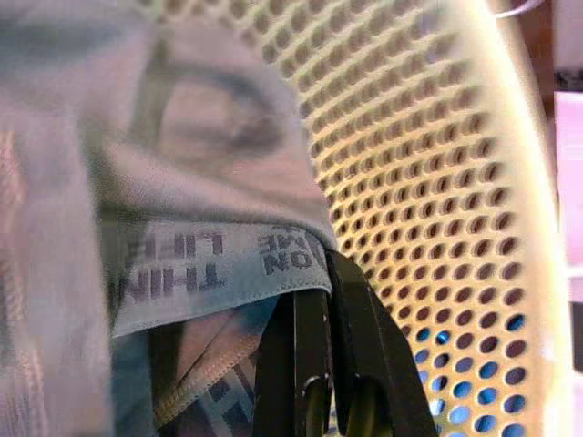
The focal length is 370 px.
> depth from camera for point <342, 410>
[1] 7 centimetres
[2] 4 centimetres
[3] 3 centimetres
[4] 11 centimetres
1
> Give me the depth of point <468, 198>.
[1] 16 centimetres
[2] 10 centimetres
[3] 6 centimetres
[4] 4 centimetres
1
> Find the depth of point <150, 310>.
[1] 8 centimetres
[2] 17 centimetres
1
> need distance point <434, 285> to point <342, 410>
[1] 89 centimetres
[2] 12 centimetres
[3] 46 centimetres
[4] 23 centimetres
2
> which is nearer, point <456, 121> or point <537, 380>
[1] point <456, 121>
[2] point <537, 380>
2
> What's the range from the camera to point <434, 285>?
[1] 35 centimetres
[2] 69 centimetres
[3] 9 centimetres
[4] 18 centimetres
4
> How far does the camera sit from point <373, 142>?
[1] 10 centimetres
[2] 20 centimetres
2
> What distance is there between point <373, 142> and point <468, 198>?
[1] 19 centimetres
[2] 10 centimetres
[3] 33 centimetres
[4] 6 centimetres
4
